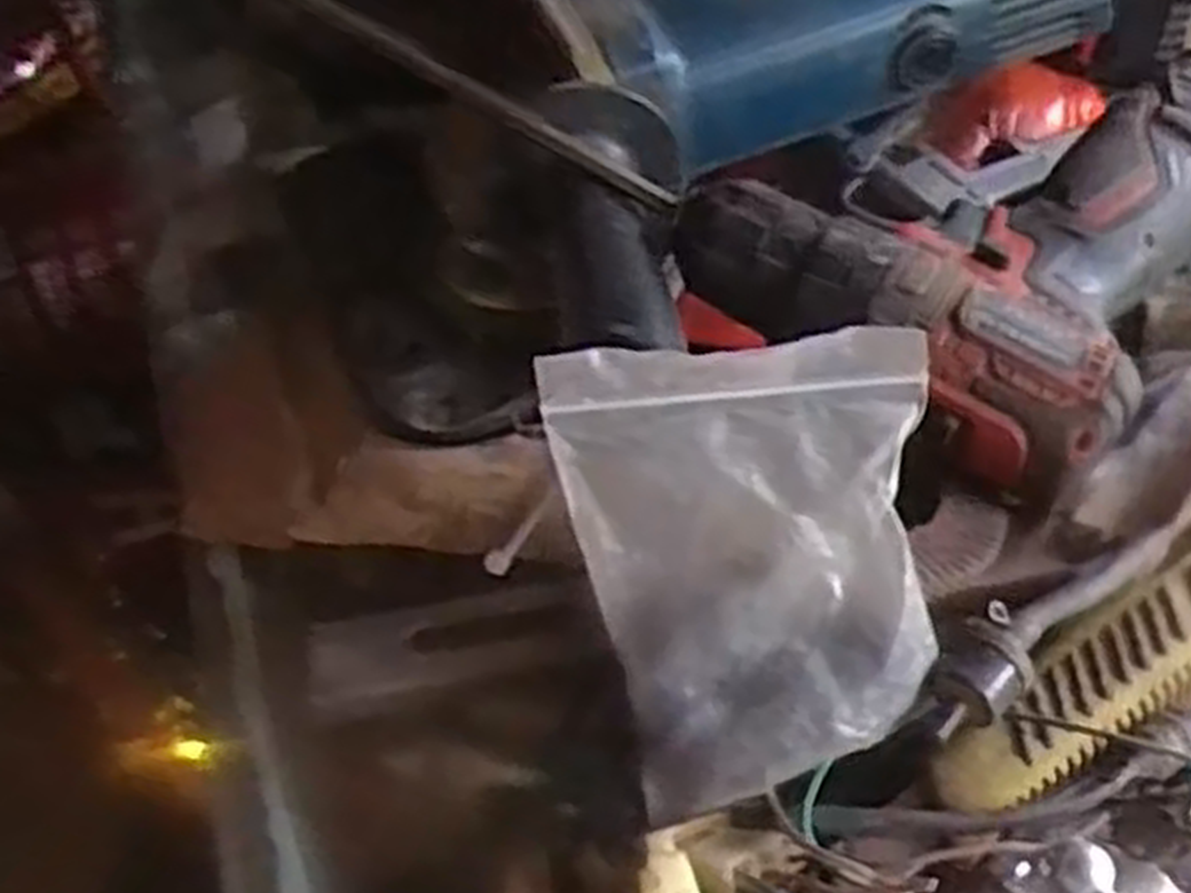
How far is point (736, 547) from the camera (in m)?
0.335
